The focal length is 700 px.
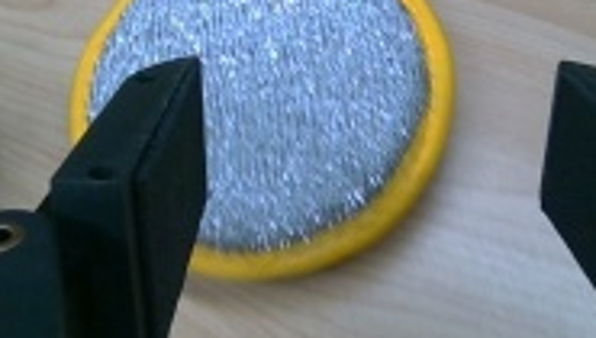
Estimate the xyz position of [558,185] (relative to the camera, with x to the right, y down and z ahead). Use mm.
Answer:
(39, 2, 105)

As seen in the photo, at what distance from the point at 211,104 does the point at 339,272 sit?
2.40 inches

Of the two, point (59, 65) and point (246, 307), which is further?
point (59, 65)

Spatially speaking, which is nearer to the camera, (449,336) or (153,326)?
(153,326)

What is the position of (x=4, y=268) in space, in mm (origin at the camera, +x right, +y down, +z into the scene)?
(-27, 9, 67)

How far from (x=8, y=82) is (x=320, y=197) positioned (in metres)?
0.14

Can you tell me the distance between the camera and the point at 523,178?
210 millimetres

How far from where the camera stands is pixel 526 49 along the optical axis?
0.748 ft

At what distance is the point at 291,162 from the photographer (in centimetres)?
19.0

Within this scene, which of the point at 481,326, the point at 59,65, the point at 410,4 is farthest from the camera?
the point at 59,65

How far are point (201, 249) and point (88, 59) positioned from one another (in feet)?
0.25

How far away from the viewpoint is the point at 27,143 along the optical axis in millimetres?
243

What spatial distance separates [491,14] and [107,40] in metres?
0.13

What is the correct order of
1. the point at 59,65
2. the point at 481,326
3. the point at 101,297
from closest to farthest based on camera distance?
the point at 101,297
the point at 481,326
the point at 59,65

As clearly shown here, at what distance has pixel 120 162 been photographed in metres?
0.08

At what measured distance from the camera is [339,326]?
20.0 cm

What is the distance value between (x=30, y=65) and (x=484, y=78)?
0.16 m

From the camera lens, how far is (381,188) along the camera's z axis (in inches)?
7.51

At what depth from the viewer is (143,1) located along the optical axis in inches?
8.76

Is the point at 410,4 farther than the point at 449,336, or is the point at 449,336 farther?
the point at 410,4

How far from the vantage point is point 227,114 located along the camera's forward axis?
7.78 inches

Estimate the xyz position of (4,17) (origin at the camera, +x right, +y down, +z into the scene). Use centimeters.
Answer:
(-11.4, -5.9, 26.9)
